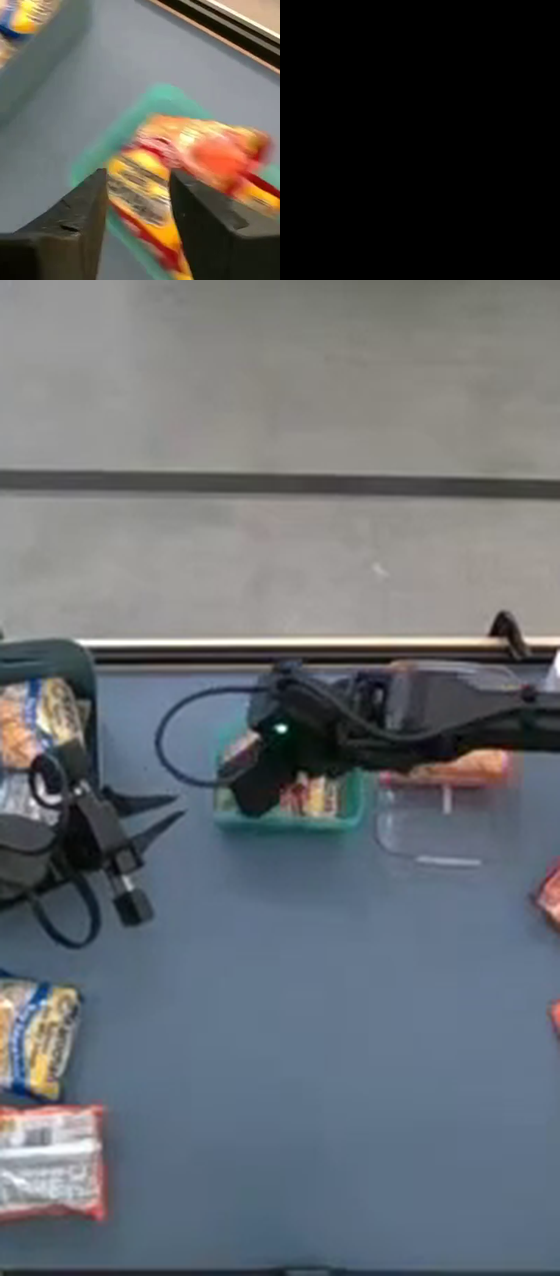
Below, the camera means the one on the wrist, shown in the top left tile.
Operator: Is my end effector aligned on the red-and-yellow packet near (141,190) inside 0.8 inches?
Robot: no
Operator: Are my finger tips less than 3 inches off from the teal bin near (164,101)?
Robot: no
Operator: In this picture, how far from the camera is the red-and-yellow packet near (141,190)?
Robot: 7.3 inches
